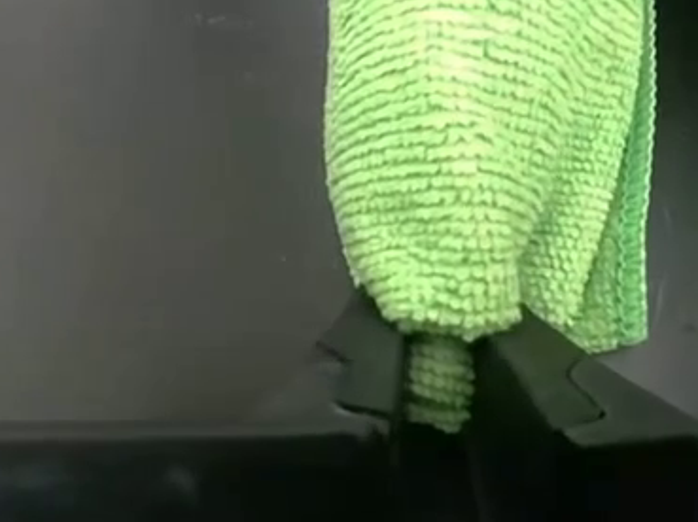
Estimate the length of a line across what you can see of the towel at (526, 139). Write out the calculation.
Physical size ≈ 5.8 cm
Edges: (324, 139), (651, 139)
Size in pixels = 651 - 324 = 327 px
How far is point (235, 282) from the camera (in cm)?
11.2
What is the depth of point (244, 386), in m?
0.10
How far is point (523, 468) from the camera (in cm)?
6.7
